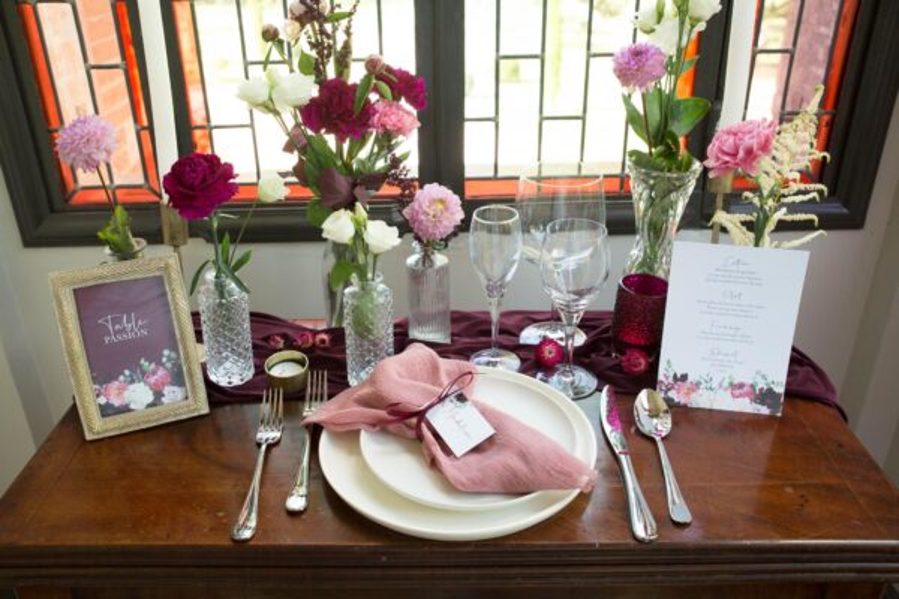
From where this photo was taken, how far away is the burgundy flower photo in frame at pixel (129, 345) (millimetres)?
1363
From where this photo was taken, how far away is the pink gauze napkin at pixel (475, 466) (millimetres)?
1253
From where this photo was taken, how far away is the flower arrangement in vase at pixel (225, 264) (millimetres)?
1414
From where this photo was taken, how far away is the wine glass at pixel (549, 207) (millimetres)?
1521
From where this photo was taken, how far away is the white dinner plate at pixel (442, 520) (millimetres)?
1218
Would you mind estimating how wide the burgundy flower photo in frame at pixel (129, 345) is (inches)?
5.7
